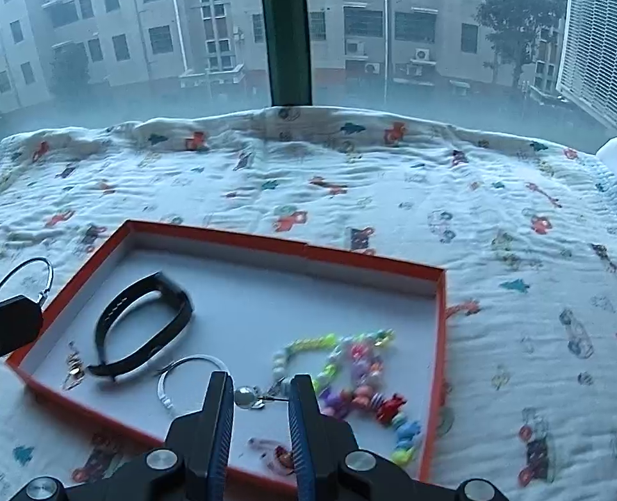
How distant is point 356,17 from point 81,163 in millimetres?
452

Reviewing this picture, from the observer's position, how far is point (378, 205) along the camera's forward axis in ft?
1.383

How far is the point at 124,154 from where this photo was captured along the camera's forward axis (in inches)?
20.72

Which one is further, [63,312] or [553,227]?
[553,227]

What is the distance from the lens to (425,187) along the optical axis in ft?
1.469

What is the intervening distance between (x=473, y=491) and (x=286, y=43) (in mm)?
508

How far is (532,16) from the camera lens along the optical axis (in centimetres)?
42.6

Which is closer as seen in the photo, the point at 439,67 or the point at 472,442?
the point at 472,442

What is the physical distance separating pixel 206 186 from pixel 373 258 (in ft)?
0.786

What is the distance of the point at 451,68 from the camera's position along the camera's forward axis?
19.56 inches

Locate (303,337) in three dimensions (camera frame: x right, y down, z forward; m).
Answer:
(-0.003, 0.065, 0.287)

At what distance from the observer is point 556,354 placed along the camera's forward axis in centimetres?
26.7

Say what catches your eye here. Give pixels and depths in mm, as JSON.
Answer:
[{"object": "black wristband", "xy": [141, 327], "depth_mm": 294}, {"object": "small silver charm", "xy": [246, 396], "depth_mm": 247}]

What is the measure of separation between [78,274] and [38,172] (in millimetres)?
344

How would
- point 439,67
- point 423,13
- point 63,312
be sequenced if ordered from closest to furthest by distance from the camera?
point 63,312 → point 423,13 → point 439,67

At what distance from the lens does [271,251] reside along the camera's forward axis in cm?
34.0

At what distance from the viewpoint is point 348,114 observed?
514 mm

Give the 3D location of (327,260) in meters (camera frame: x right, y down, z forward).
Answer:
(0.016, 0.008, 0.327)
